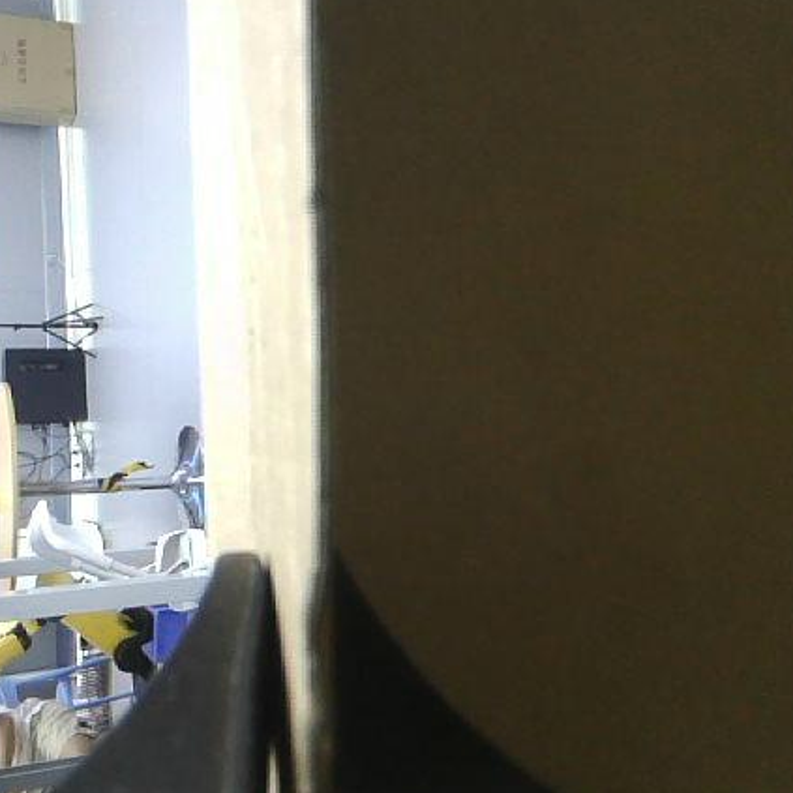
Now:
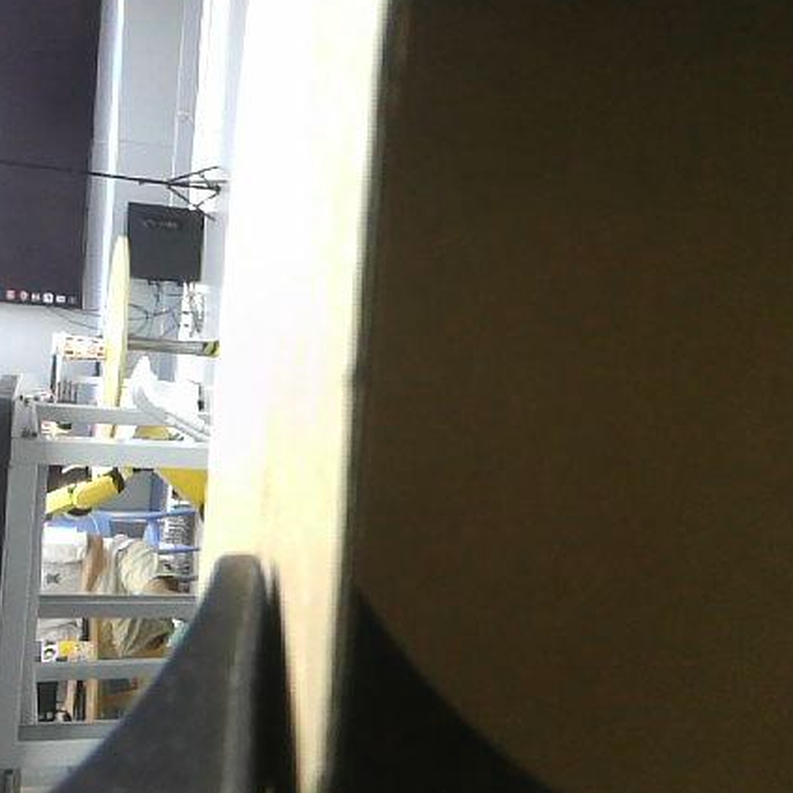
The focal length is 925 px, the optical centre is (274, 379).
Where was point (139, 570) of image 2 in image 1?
[56, 733]
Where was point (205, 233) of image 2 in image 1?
[87, 370]
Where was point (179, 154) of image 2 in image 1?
[51, 297]
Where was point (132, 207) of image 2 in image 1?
[9, 353]
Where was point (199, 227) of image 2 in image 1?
[81, 365]
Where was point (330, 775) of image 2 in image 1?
on the gripper
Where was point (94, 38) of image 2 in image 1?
out of view
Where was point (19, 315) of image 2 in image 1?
out of view
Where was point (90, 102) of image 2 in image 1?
out of view
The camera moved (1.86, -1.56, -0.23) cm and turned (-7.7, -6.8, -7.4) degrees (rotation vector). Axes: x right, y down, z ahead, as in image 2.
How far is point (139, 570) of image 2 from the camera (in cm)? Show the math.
Same point in image 1: (56, 733)
Lens distortion: small
With the camera's turn undone = (56, 733) rotated by (7.7, 6.8, 7.4) degrees = (142, 569)
Shift in x = 142 - 139 = 3 px, too small to triangulate
Depth by eye ≈ 441.9 cm
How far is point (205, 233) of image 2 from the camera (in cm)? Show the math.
Same point in image 1: (87, 370)
Lens distortion: small
With the camera's turn undone = (87, 370) rotated by (7.7, 6.8, 7.4) degrees = (208, 229)
Shift in y = 229 - 233 = -4 px, too small to triangulate
Depth by eye ≈ 521.9 cm
